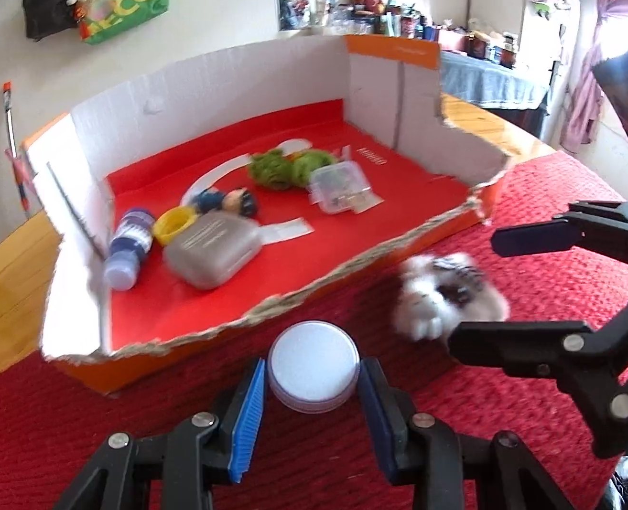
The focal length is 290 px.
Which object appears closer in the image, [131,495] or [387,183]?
[131,495]

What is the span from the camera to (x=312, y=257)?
0.536 ft

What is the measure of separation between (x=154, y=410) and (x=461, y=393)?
0.471ft

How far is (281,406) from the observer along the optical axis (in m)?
0.111

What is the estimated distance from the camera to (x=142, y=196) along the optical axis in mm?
233

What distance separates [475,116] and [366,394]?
1.568 ft

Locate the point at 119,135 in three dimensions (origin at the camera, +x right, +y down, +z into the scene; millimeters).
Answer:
(-173, -114, 206)

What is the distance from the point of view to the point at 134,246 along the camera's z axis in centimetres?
15.6

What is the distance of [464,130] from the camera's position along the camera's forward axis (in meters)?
0.183

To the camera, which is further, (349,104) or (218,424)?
(349,104)

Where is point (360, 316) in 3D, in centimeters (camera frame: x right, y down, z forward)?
(2.3, 3.0, 14.0)

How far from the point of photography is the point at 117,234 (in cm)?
15.6

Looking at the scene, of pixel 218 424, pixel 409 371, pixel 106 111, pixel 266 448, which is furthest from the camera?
pixel 106 111

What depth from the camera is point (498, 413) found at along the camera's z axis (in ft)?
0.326

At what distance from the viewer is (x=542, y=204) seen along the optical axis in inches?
8.24

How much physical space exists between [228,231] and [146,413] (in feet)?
0.343

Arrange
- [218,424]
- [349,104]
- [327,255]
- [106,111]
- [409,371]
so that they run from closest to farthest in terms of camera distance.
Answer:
1. [218,424]
2. [409,371]
3. [327,255]
4. [106,111]
5. [349,104]

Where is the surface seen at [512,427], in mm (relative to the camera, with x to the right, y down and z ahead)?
(92, 75, 93)

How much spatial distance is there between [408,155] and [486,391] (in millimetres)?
206

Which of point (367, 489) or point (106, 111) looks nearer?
point (367, 489)

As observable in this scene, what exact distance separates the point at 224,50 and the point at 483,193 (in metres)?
0.239

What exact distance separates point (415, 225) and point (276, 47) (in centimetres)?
21.2

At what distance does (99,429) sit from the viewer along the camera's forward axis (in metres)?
0.097
